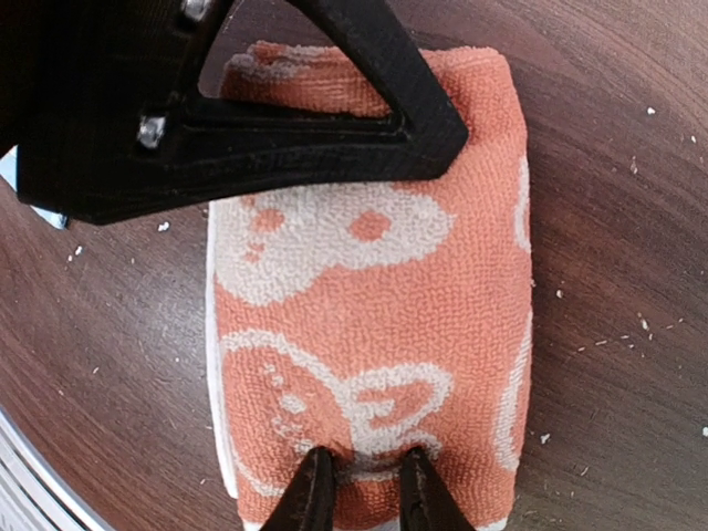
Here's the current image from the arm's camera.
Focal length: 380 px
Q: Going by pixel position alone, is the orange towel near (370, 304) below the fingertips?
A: No.
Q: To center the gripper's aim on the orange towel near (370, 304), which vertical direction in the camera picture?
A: Camera frame says up.
